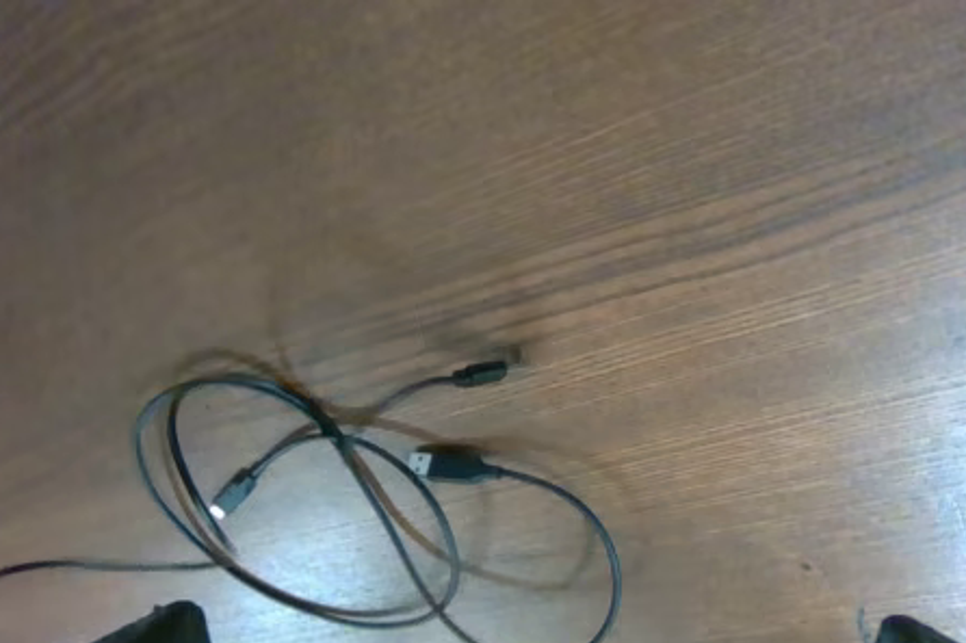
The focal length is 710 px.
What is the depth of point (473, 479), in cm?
34.4
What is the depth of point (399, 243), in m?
0.314
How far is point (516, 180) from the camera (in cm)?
29.2
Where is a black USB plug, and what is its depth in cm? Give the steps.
Pixel: (445, 462)
Edge pixels: (408, 463), (490, 463)
Apparent size = 490 − 408 = 82 px
Actual size ≈ 4.2 cm
Distance from the camera = focal length × actual size / apparent size = 710 × 4.2 / 82 = 36.4 cm
